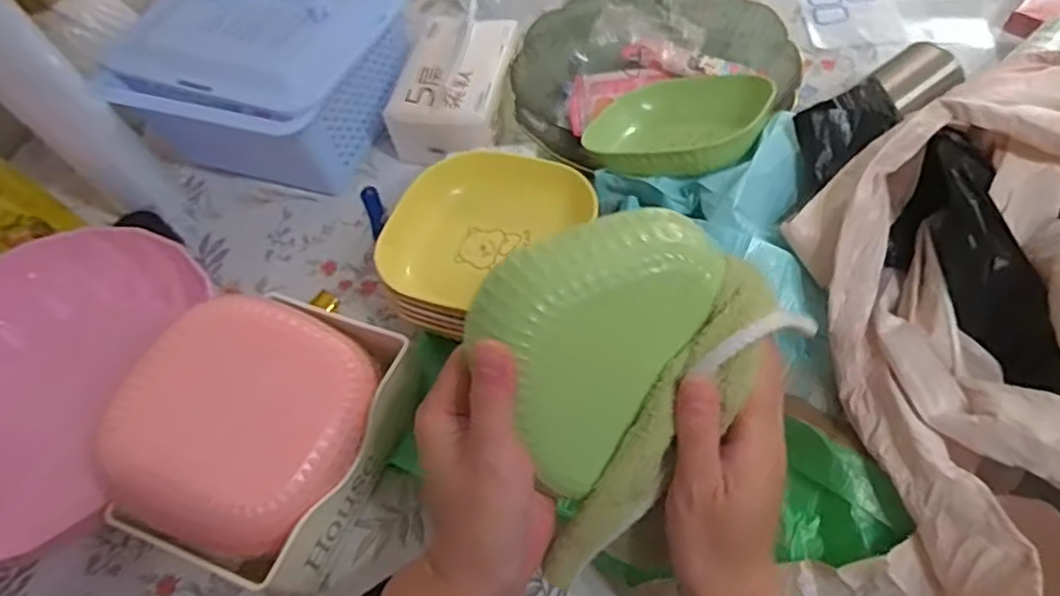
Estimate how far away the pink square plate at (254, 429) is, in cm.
39.7
